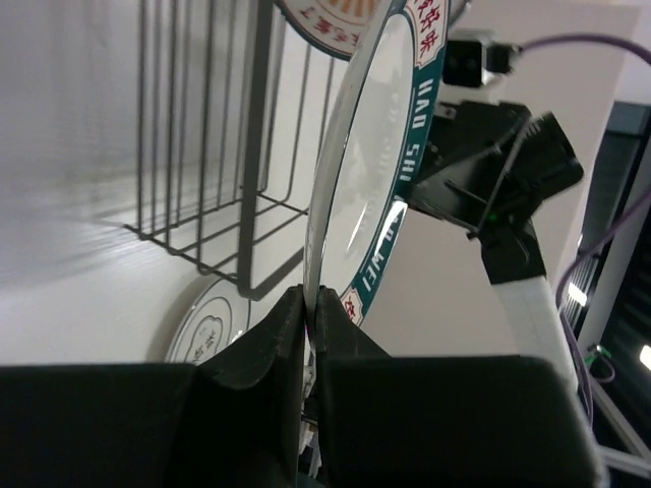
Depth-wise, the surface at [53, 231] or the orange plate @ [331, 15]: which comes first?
The surface at [53, 231].
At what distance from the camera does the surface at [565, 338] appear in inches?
17.9 in.
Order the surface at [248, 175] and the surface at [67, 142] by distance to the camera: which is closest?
The surface at [67, 142].
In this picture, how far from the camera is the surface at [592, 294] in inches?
135.7 in.
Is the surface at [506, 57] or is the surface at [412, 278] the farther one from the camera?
The surface at [412, 278].
